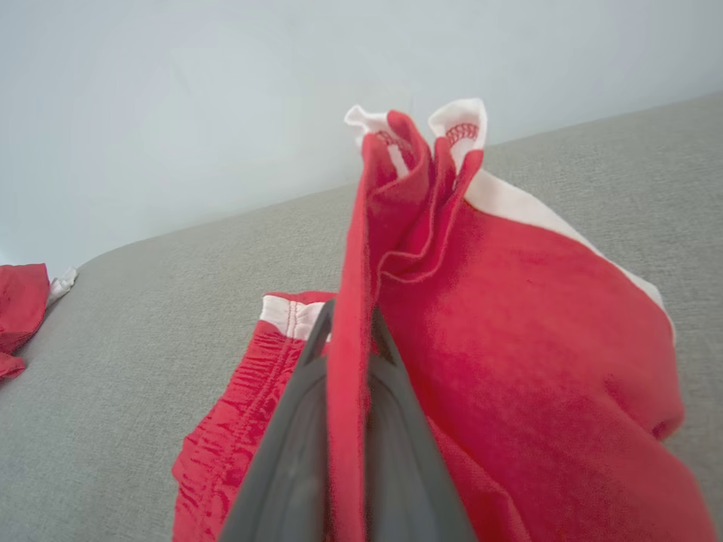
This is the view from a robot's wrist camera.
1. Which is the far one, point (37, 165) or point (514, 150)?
point (37, 165)
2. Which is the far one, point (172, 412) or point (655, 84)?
point (655, 84)
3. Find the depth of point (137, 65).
about 19.5 inches
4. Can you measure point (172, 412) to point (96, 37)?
about 20.2 inches
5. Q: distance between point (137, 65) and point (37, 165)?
about 13.9 inches
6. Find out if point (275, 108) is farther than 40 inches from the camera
nope
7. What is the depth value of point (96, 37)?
about 19.0 inches
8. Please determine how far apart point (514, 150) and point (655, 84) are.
about 8.2 inches
